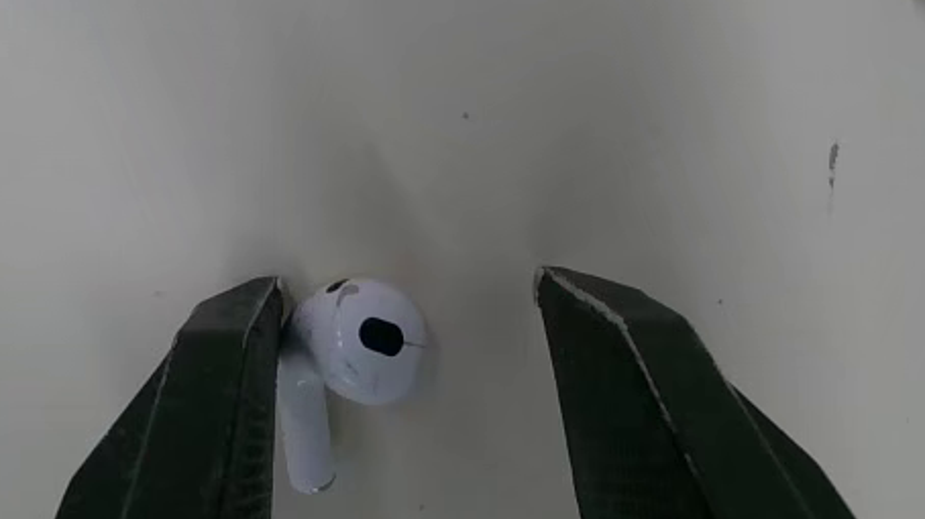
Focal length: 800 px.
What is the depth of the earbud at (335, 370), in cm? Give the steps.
Real size ≈ 2.3 cm
Edges: (283, 433), (399, 294)
Apparent size = √((399 - 283)² + (433 - 294)²) = 181 px
Depth = focal length · real size / apparent size = 800 · 2.3 / 181 = 10.2 cm
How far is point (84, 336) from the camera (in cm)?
10.0
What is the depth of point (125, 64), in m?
0.093
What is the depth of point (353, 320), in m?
0.099
